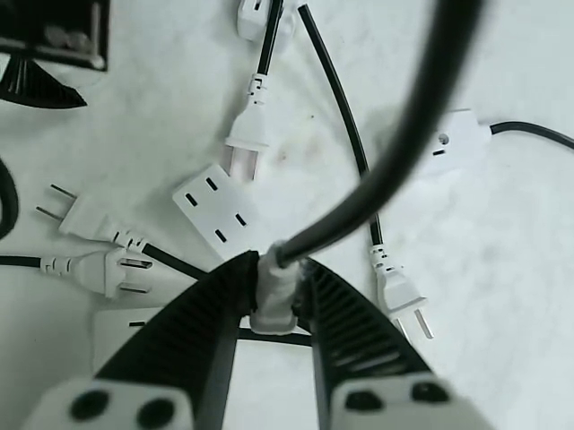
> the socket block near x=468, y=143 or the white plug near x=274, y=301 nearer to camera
The white plug, I think.
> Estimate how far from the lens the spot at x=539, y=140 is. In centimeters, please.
Depth: 23.3 centimeters.
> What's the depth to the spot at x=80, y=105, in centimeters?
Close to 19.8 centimeters.
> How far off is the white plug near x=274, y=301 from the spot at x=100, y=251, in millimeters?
113 millimeters
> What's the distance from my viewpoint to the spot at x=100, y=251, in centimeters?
Maybe 19.5 centimeters.
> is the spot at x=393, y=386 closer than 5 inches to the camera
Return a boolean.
true
